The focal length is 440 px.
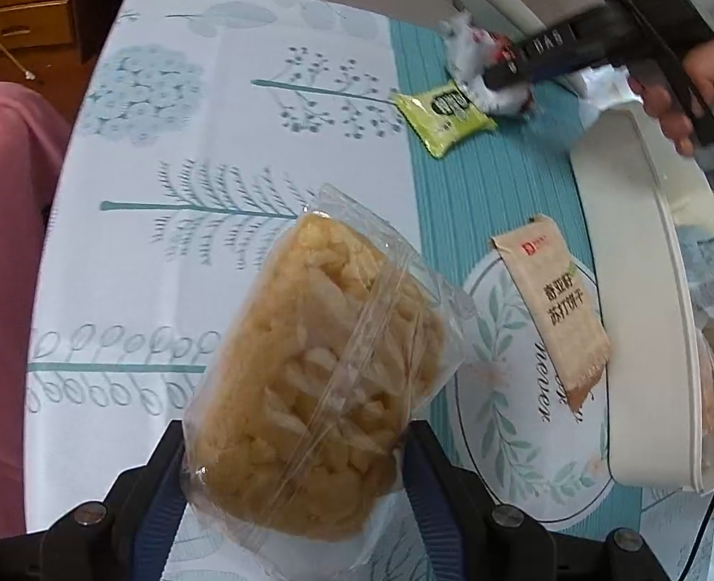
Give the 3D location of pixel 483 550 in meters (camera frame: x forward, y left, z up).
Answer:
(0.064, -0.024, -0.045)

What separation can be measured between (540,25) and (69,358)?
1.550 feet

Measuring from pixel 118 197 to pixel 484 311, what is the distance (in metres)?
0.221

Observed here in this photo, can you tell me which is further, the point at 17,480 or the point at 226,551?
the point at 17,480

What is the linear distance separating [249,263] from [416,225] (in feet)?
0.348

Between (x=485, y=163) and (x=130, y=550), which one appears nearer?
(x=130, y=550)

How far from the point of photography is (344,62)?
0.288 metres

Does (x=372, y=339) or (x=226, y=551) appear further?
(x=226, y=551)

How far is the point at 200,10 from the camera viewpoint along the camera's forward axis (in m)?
0.259

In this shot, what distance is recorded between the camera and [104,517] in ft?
0.198

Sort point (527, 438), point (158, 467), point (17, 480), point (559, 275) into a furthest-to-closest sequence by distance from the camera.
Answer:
point (17, 480) → point (559, 275) → point (527, 438) → point (158, 467)

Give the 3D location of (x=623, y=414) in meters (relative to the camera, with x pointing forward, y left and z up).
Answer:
(0.272, -0.203, -0.086)

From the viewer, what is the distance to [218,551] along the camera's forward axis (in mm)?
166

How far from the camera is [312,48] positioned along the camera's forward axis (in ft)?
0.923

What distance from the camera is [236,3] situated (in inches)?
10.73

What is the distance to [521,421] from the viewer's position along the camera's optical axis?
252 mm

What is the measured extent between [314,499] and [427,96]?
0.916 feet

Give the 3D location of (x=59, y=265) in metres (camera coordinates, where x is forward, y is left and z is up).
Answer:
(0.177, 0.144, 0.015)

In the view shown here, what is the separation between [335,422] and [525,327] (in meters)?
0.218

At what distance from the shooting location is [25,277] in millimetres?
361

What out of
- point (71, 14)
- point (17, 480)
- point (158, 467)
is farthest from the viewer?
point (71, 14)

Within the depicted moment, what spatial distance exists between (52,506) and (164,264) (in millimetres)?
131

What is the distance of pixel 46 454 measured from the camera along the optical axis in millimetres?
149
